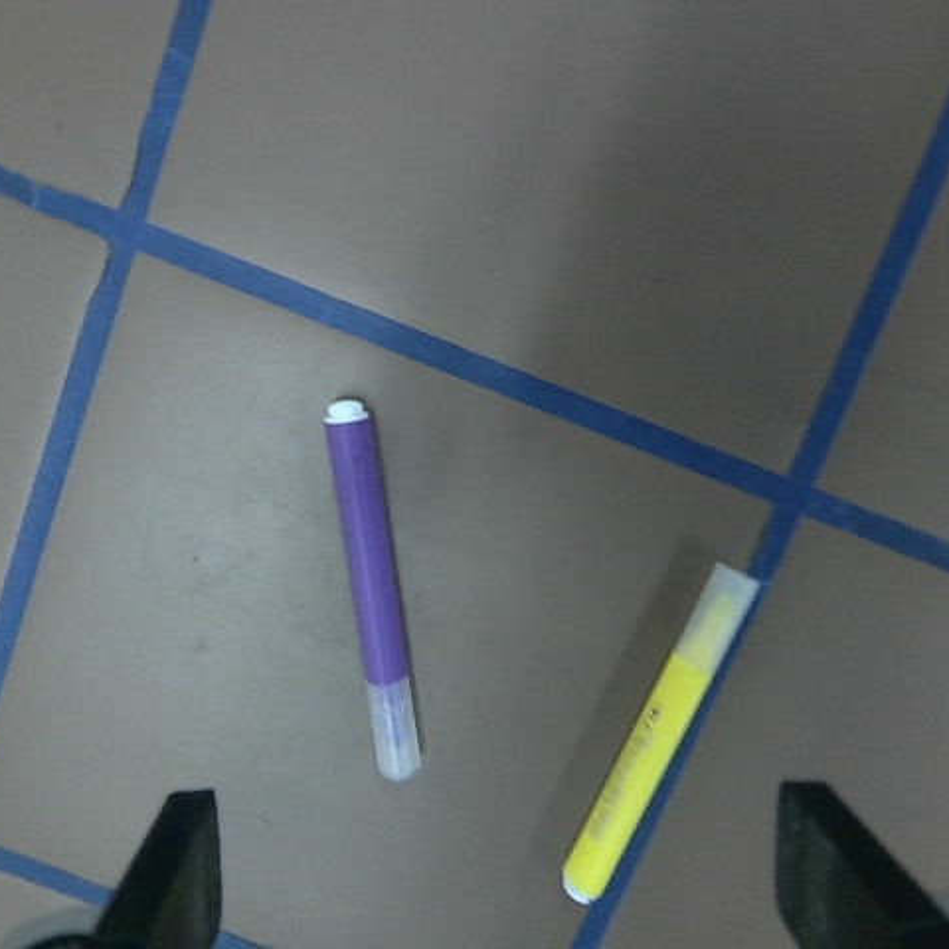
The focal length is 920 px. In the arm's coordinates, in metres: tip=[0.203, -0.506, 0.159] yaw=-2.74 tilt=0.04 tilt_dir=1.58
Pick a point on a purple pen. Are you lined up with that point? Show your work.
Purple pen: at (372, 590)
Going straight down, the gripper lands at: (466, 571)
Offset right in the image ≈ -0.033 m
Offset up in the image ≈ -0.003 m
Image right, in the arm's axes = (cos(yaw), sin(yaw)) = (cos(-2.74), sin(-2.74)) = (-0.920, -0.391)
Image up, in the arm's axes = (-sin(yaw), cos(yaw)) = (0.391, -0.920)
Move = offset right * image right + offset up * image up = -0.033 * (-0.920, -0.391) + (-0.003) * (0.391, -0.920) = (0.029, 0.016) m
New position = tip + move = (0.203, -0.506) + (0.029, 0.016) = (0.232, -0.490) m
Length of the move = sqrt(0.029^2 + 0.016^2) = 0.033 m
Lined up (within 0.02 m)? 0.033 >= 0.02, so no
